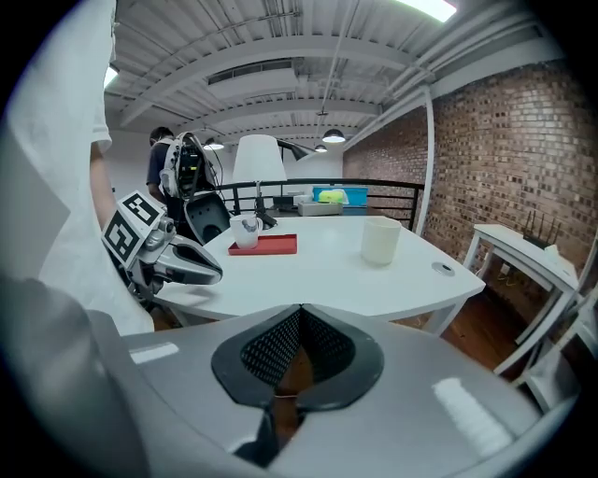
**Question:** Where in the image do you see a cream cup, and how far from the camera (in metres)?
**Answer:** column 381, row 240, 0.289 m

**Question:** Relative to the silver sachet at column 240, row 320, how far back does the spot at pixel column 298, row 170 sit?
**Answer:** I don't see a silver sachet.

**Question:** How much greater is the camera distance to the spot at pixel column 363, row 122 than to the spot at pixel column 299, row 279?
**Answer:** Roughly 3.375 m.

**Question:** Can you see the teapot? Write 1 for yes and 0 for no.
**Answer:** 0

